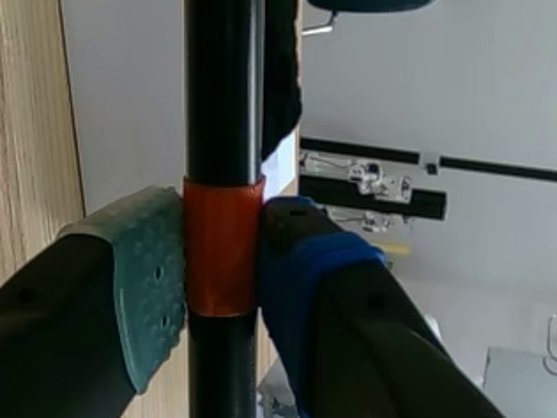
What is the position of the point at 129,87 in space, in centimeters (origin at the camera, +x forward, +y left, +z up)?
(31.7, 6.8, 5.6)

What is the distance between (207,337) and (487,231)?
219.1 cm

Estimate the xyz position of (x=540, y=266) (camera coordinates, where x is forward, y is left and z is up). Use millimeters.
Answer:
(2289, -869, -191)

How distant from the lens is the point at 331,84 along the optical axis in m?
1.793

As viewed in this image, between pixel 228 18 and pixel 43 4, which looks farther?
pixel 43 4

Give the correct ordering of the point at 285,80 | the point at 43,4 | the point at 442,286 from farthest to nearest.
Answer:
the point at 442,286, the point at 285,80, the point at 43,4

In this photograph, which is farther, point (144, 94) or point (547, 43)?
point (547, 43)

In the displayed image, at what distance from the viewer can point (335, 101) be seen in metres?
1.851

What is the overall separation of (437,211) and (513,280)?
2.079 feet

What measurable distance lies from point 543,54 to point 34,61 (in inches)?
54.97

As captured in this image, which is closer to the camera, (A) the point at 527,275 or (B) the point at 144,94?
(B) the point at 144,94

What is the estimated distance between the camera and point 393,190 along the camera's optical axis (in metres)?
1.962

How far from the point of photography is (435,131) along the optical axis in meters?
1.831

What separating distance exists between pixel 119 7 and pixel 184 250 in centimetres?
21.4

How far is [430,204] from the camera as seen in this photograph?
6.498ft

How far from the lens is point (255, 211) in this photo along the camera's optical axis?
4.60 inches

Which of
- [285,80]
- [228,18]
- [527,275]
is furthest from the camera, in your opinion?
[527,275]

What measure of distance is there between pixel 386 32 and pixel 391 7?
52.8 cm

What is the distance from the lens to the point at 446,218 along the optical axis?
7.276 ft

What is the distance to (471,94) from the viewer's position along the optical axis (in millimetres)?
1673

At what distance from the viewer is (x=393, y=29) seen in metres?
1.553

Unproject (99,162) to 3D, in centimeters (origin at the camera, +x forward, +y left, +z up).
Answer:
(34.1, 8.8, 2.3)
